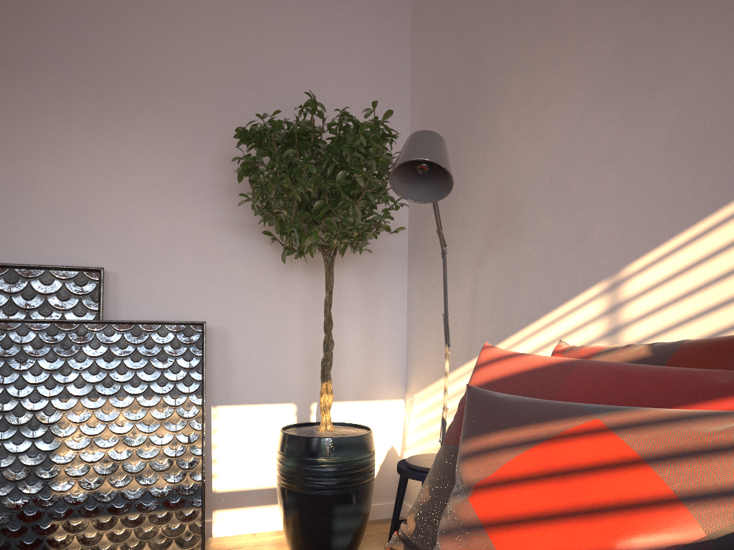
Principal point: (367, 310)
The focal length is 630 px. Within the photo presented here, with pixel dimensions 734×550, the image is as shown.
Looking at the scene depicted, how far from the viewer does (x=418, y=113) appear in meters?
3.30

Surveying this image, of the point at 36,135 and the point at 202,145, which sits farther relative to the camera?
the point at 202,145

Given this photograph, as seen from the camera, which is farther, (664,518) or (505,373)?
(505,373)

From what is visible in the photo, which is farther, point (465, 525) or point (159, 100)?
point (159, 100)

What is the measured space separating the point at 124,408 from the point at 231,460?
1.98 ft

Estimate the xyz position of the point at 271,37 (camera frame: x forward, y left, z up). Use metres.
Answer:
(3.12, 0.47, 1.34)

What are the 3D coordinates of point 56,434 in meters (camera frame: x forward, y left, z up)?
(2.55, 1.25, -0.50)

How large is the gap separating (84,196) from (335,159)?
3.75 ft

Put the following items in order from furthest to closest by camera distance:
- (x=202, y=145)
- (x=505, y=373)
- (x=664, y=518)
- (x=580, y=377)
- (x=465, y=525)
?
(x=202, y=145)
(x=505, y=373)
(x=580, y=377)
(x=465, y=525)
(x=664, y=518)

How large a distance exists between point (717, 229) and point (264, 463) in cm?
223

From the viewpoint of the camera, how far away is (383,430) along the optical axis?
3322mm

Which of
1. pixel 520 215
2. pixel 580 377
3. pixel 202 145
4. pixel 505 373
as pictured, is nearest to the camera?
pixel 580 377

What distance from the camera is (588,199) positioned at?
2102 mm

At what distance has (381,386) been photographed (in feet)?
10.9

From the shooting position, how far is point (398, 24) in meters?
3.38

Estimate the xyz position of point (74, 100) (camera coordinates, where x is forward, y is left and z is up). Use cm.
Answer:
(279, 129, 92)

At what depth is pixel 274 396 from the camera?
3.11 m

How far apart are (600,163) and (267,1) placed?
194 cm

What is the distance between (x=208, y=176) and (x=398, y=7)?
1396 millimetres

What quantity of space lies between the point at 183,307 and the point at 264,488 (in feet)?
3.15

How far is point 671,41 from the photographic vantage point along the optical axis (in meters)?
1.80

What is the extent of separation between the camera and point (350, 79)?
10.7ft

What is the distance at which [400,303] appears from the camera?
337cm
